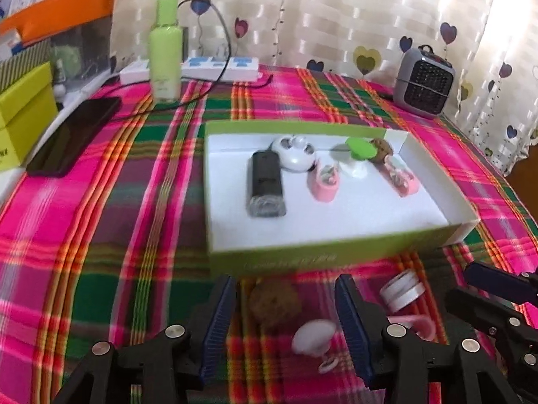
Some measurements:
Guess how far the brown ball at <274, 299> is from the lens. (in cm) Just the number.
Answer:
13.8
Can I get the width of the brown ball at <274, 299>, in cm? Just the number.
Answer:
2.9
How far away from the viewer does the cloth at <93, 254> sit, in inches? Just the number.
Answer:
6.1
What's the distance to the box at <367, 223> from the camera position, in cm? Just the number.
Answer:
21.8
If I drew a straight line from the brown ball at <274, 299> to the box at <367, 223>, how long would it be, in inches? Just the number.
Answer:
4.7
